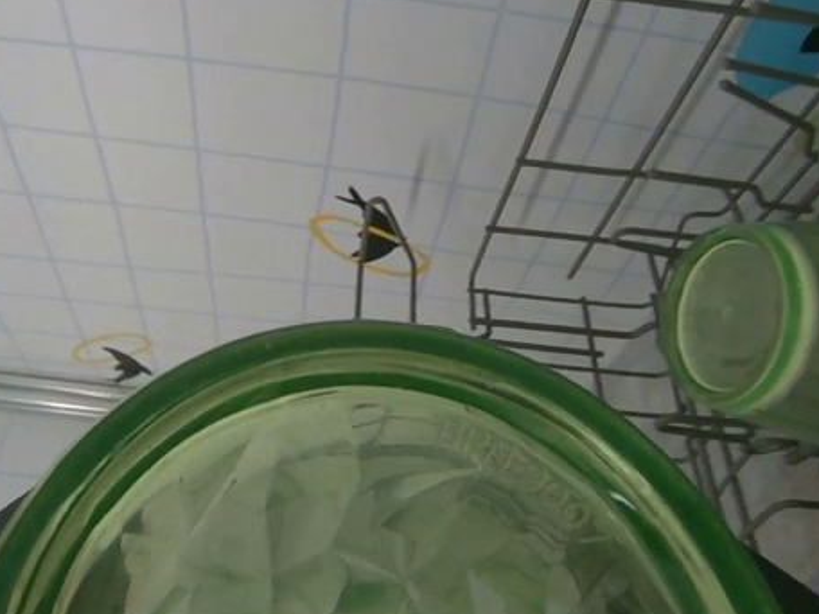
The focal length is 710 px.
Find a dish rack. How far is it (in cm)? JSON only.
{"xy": [688, 431], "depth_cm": 43.5}
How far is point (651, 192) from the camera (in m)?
0.477
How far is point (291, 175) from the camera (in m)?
0.509
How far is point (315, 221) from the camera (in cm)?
54.9
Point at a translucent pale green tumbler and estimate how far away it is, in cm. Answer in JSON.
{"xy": [776, 315], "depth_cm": 21.2}
